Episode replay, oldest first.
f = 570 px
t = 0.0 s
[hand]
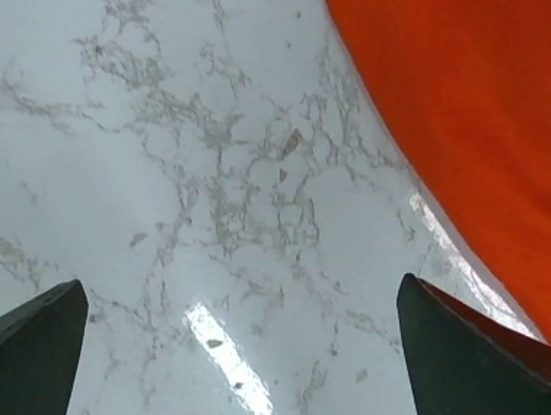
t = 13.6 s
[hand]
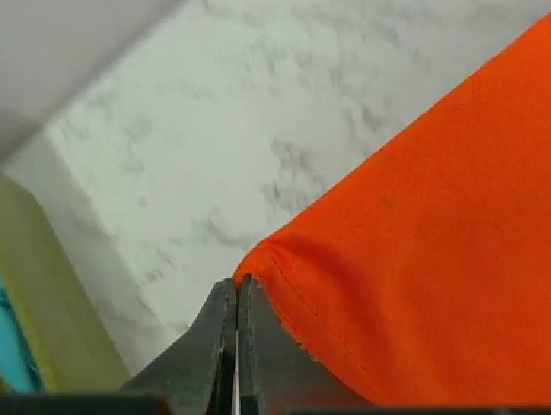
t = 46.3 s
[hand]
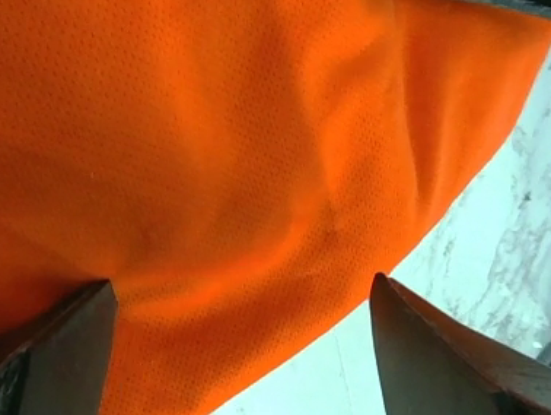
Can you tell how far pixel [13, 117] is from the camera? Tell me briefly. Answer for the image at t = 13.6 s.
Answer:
Estimated at 63.2 centimeters.
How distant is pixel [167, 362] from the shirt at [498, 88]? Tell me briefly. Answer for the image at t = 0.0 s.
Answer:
About 28.9 centimeters apart.
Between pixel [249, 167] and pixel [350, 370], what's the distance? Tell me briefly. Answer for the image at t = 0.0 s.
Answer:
I'd say 15.8 centimeters.
